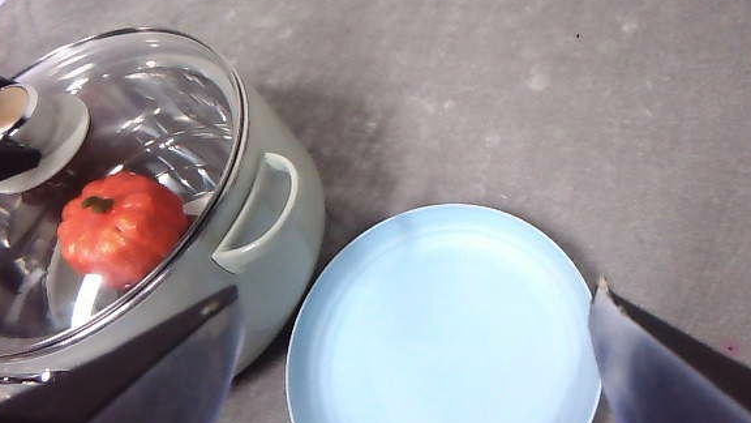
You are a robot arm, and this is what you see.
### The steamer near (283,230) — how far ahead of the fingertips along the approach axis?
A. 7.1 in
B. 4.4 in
A.

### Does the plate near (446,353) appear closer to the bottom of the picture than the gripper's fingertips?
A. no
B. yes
B.

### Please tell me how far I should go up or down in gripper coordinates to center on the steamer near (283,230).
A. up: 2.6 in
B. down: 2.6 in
B.

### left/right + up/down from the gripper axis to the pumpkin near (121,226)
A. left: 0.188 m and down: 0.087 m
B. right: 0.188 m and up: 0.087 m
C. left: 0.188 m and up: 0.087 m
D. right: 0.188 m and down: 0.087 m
A.

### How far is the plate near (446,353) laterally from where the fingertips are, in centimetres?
right: 2.0 cm

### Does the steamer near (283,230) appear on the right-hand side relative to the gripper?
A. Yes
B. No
B.

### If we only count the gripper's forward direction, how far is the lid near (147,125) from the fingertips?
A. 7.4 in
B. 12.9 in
B.

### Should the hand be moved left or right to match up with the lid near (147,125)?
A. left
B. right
A.

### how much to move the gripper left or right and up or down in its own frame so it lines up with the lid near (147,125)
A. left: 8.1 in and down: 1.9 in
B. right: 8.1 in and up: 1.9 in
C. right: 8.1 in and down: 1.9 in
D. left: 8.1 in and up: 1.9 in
A.

